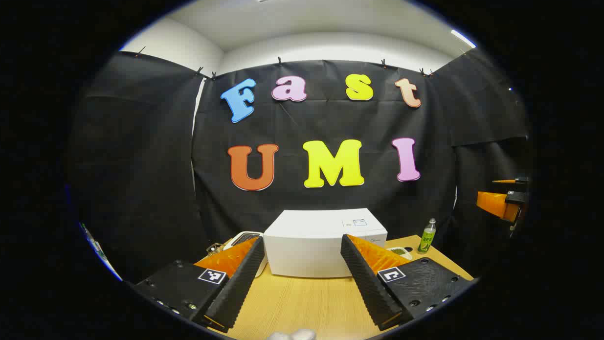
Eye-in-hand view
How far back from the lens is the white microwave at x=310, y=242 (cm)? about 41.1 cm
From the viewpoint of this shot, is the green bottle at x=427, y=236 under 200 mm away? no
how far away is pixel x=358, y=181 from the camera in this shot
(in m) about 0.830 m
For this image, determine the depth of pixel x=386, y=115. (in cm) about 80.0 cm
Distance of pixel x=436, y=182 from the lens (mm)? about 687 mm
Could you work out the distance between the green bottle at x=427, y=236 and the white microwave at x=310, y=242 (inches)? about 19.6 in
